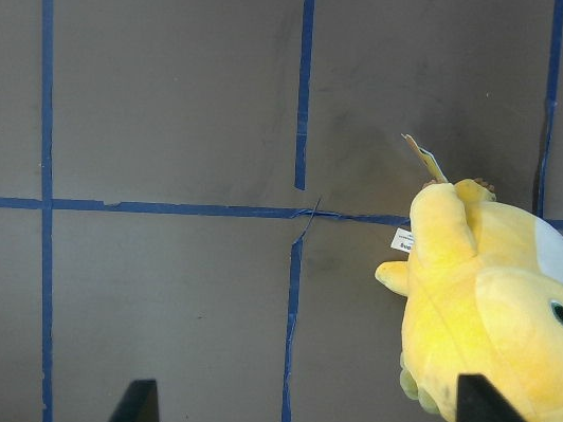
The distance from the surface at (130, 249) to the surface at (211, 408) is 7.1 inches.
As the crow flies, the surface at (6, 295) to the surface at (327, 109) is 14.2 inches.
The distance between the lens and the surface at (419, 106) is 18.5 inches.
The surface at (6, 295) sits 18.7 inches from the camera.
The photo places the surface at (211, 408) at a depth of 19.4 inches.
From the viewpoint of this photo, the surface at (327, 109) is 18.4 inches away.
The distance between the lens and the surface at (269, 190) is 18.6 inches.
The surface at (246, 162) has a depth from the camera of 18.5 inches.
